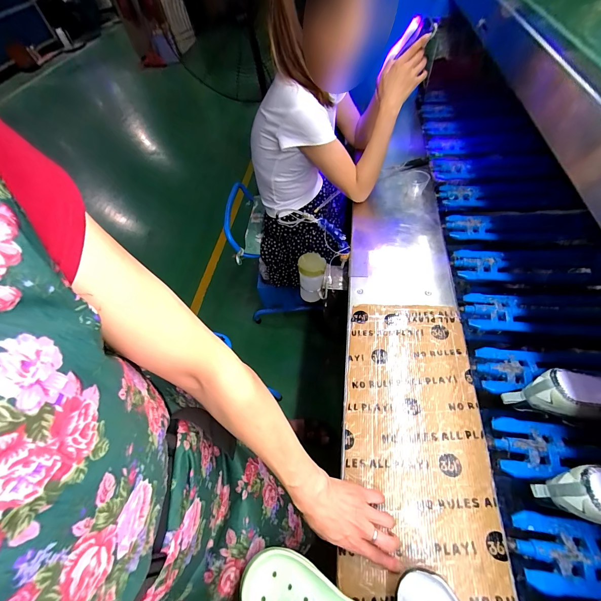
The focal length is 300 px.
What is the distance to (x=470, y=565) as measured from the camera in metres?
0.410

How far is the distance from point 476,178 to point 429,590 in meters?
1.140

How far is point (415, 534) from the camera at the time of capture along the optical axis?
43.6cm

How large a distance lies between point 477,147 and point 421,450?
1148 mm

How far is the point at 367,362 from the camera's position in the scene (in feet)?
1.939

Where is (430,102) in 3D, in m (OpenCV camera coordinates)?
(0.618, -0.943, 1.404)

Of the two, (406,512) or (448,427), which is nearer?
(406,512)

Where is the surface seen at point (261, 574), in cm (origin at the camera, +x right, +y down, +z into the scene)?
(-4.6, 32.4, 34.8)

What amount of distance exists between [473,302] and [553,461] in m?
0.334

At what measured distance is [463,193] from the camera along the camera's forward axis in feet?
3.068

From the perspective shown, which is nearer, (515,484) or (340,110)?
(515,484)

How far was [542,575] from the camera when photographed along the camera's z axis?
16.78 inches

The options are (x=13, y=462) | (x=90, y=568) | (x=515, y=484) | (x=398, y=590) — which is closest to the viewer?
(x=13, y=462)

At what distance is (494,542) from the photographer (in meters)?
0.418

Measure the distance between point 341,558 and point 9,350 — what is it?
0.501 meters

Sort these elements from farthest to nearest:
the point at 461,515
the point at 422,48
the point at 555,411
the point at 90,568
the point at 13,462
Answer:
the point at 422,48
the point at 555,411
the point at 461,515
the point at 90,568
the point at 13,462

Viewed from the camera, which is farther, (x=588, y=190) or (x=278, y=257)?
(x=278, y=257)

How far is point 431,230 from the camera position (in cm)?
81.7

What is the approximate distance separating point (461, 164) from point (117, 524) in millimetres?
1246

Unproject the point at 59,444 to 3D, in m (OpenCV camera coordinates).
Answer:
(-0.122, 0.073, 0.149)

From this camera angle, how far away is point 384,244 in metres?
0.810

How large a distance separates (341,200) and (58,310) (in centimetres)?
111.0

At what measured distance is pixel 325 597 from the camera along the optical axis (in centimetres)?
33.9
